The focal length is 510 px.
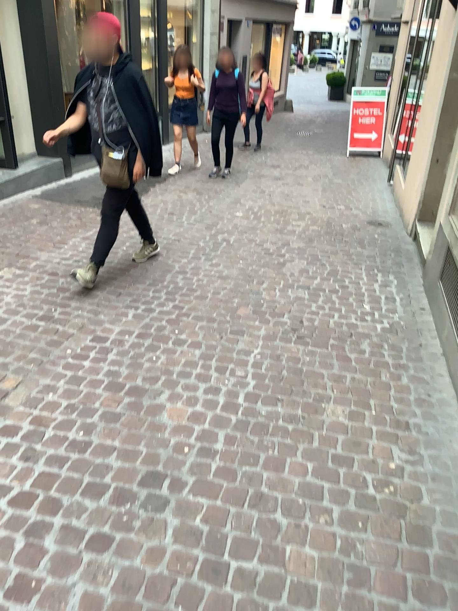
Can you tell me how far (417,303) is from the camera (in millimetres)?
3564

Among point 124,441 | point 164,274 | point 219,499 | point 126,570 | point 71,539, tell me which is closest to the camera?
point 126,570

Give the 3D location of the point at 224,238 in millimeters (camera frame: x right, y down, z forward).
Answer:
(-35, -555, 4691)

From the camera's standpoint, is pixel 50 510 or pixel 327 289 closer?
pixel 50 510

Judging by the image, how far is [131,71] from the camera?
10.9ft

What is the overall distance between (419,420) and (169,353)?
4.37ft

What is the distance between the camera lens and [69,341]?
290 cm

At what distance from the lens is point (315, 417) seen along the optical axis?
2342 millimetres

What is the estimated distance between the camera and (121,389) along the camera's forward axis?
2506 millimetres

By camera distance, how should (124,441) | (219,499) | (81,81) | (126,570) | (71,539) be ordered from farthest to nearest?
(81,81) > (124,441) > (219,499) > (71,539) > (126,570)

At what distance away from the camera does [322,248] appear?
4.55 m

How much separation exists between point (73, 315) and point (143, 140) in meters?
1.23

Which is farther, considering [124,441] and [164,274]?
[164,274]

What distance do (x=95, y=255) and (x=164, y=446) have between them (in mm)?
1824

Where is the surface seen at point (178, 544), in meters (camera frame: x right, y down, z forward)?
(-0.16, 0.82, 1.69)

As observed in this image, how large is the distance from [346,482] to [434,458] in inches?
16.7

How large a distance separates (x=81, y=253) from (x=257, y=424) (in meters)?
2.48

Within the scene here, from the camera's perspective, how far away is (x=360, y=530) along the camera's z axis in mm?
1764

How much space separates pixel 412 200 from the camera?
4914 millimetres

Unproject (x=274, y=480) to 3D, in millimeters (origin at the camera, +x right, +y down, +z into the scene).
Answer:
(180, 702, 1971)

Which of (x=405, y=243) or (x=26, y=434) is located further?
(x=405, y=243)

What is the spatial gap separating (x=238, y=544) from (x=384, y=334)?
1.81 metres

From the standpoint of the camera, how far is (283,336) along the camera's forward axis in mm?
3059
